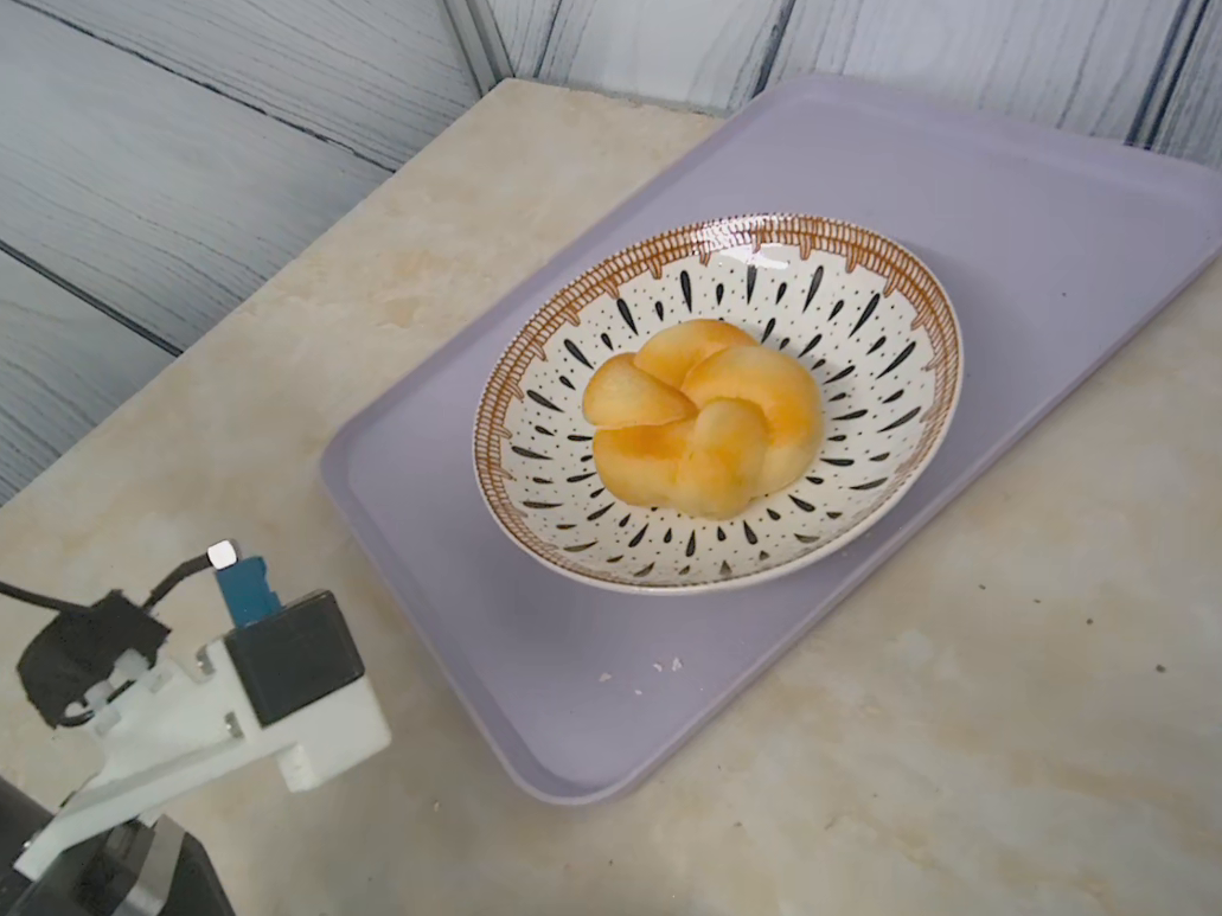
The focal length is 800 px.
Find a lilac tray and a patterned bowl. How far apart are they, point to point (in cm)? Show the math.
Lilac tray: pixel (1057, 228), depth ≈ 35.1 cm
Patterned bowl: pixel (812, 282), depth ≈ 35.9 cm
Offset across the image ≈ 10.8 cm
Depth offset = 35.9 − 35.1 = 0.8 cm
Straight-line distance = √(offset across the image² + depth offset²) = √(10.8² + 0.8²) = 10.8 cm
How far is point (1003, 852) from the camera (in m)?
0.236
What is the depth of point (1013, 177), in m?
0.378
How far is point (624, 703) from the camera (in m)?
0.301
